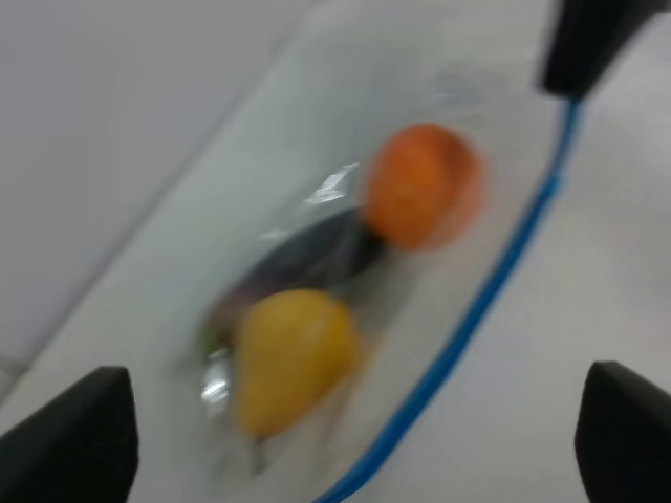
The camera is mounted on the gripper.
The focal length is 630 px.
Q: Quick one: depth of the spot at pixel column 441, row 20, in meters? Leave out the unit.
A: 0.556
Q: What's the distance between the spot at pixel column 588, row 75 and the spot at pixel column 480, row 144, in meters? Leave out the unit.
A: 0.182
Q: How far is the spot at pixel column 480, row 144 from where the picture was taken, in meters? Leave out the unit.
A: 0.484
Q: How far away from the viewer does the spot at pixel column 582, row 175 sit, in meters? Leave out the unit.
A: 0.443
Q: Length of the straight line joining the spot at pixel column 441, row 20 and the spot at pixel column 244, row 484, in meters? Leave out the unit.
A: 0.408
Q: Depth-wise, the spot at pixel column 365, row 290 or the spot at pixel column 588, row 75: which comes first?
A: spot at pixel column 588, row 75
